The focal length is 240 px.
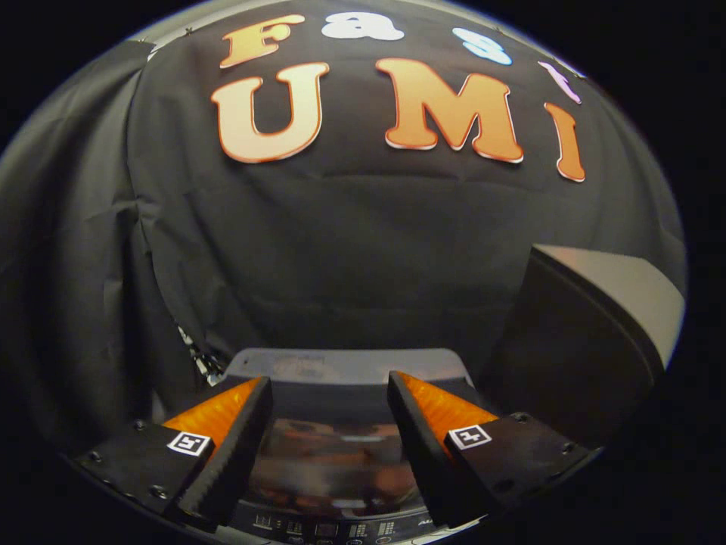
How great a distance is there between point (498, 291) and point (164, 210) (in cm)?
101.1

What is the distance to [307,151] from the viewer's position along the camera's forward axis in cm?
49.4

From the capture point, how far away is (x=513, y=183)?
50.6cm

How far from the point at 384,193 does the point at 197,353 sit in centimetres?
85.2

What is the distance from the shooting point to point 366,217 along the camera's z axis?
0.568 metres

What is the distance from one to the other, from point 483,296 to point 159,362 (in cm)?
106.0

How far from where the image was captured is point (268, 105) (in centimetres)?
43.0

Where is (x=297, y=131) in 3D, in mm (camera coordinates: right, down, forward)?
(-139, -384, 467)

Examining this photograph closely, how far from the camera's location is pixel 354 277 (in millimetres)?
639

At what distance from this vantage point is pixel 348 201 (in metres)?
0.551

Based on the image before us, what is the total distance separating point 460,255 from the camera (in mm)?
603

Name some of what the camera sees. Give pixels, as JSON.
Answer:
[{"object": "washing machine", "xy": [343, 366]}]

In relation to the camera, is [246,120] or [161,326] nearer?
[246,120]

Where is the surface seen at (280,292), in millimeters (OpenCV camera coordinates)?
(-235, 66, 672)

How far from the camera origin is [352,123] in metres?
0.458

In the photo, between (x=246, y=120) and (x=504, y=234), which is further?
(x=504, y=234)

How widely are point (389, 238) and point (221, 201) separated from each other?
463 mm
